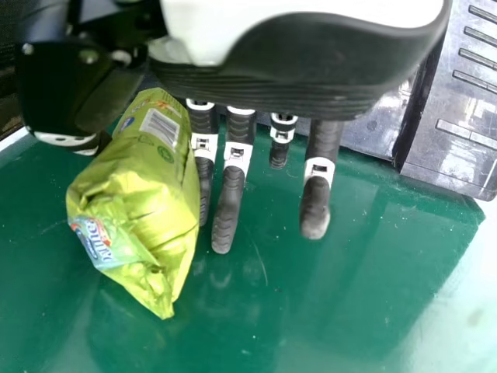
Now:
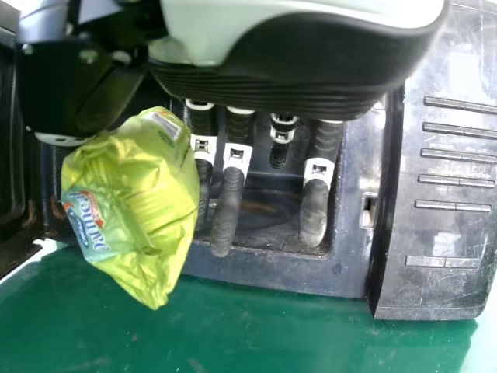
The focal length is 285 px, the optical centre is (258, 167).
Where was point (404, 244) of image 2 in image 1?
[438, 107]
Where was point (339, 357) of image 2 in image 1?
[369, 198]
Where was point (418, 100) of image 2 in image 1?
out of view
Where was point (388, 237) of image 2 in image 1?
[424, 98]
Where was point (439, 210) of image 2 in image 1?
[471, 84]
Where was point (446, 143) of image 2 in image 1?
[486, 28]
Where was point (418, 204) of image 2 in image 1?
[454, 73]
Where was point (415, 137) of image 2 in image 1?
[460, 14]
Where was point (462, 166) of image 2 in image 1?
out of view
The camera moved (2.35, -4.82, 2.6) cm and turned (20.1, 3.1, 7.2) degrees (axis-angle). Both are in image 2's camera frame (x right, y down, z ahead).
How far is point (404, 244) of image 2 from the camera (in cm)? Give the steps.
Match in image 1: (438, 107)
Lens distortion: too large to triangulate
Depth by eye ≈ 18.4 cm
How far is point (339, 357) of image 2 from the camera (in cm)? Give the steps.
Match in image 1: (369, 198)
Lens distortion: too large to triangulate
Depth by eye ≈ 16.5 cm
